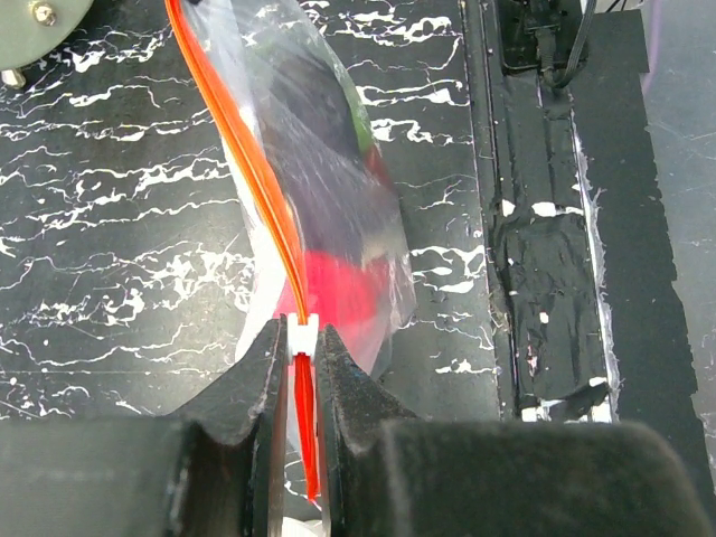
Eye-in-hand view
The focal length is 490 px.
Q: What's the distance to the point at column 79, row 398 from the camera position in mm?
A: 417
Q: I need to know if the point at column 149, row 272 is closer than 1000 millimeters to the camera. Answer yes or no.
A: yes
Q: In this picture, how far from the camera is the point at column 477, row 346 in mm?
A: 385
Q: depth of the point at column 698, row 225
(in mm)
A: 386
Q: Where along the depth axis is the point at column 497, row 330, counting from the camera in mm?
A: 390
Q: How far is the point at column 149, row 272 located from the point at column 132, row 360 in mm?
A: 83
Q: What's the distance from my viewpoint to the point at column 132, row 360 in mm?
A: 420
